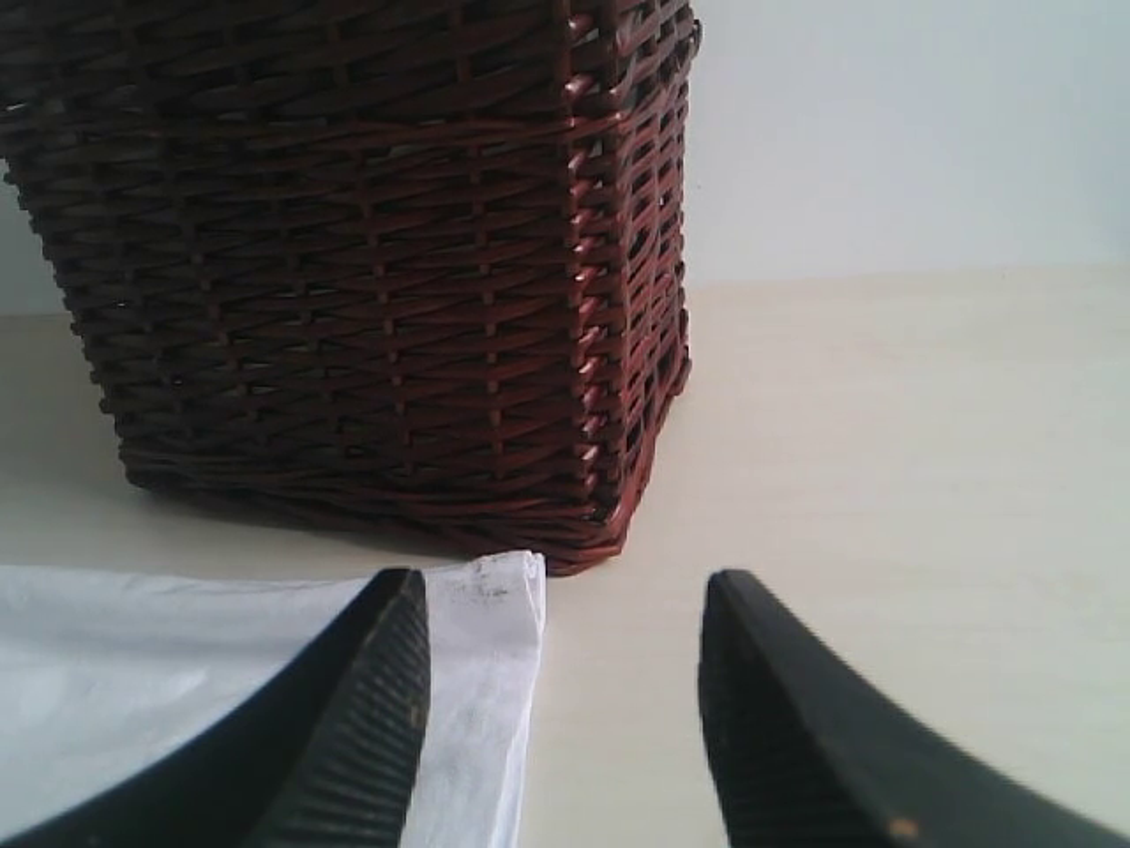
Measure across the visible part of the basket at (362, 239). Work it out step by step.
Physical size ≈ 31.0 cm
Edge pixels: (60, 287), (680, 287)
Size in the image = 680 − 60 = 620 px
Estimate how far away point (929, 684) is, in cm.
34.2
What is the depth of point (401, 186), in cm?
33.6
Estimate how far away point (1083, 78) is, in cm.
60.4
